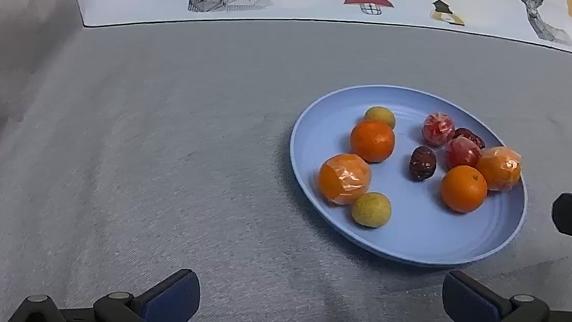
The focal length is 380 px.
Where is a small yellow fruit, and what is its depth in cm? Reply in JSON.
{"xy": [372, 208], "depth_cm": 26.0}
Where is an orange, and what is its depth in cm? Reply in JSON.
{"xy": [462, 185], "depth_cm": 27.9}
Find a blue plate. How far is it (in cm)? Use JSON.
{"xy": [425, 233], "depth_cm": 27.4}
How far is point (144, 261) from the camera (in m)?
0.228
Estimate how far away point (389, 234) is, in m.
0.269
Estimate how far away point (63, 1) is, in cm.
34.1
